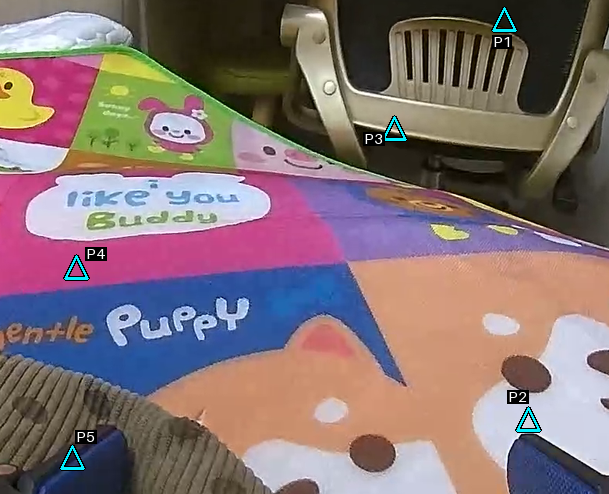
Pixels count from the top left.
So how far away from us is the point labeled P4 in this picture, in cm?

About 27.9 centimeters.

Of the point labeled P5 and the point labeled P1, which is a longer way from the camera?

The point labeled P1.

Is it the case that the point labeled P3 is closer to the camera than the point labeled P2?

Nope.

